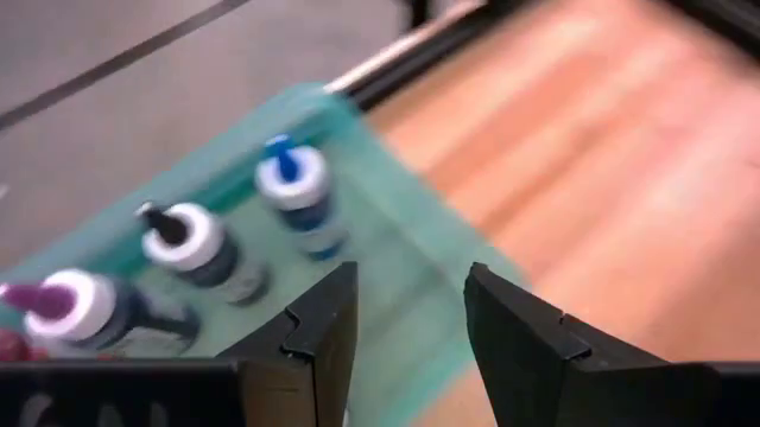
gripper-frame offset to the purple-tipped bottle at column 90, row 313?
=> 132 millimeters to the left, 37 millimeters down and 39 millimeters forward
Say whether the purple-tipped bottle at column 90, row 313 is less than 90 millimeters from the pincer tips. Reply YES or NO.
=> NO
